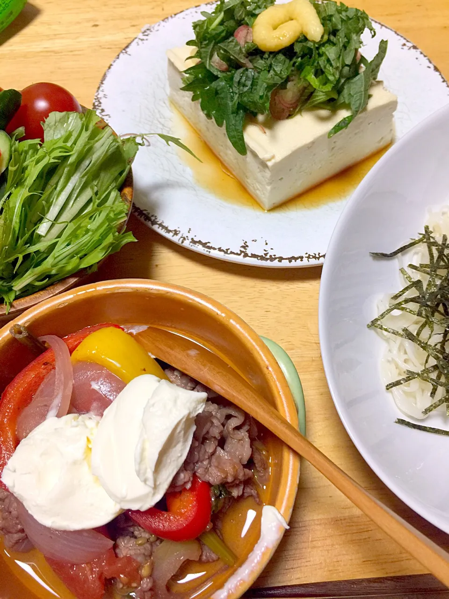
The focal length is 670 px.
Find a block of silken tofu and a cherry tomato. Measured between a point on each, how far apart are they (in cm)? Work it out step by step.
Block of silken tofu: pixel (287, 139), depth: about 37.0 cm
Cherry tomato: pixel (40, 108), depth: about 35.4 cm
Difference across the image: about 13.1 cm
Depth difference = 37.0 - 35.4 = 1.6 cm
Straight-line distance = sqrt(difference across the image^2 + depth difference^2) = sqrt(13.1^2 + 1.6^2) = 13.2 cm
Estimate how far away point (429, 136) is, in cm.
32.1
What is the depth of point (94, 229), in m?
0.323
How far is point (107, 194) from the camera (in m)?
0.337
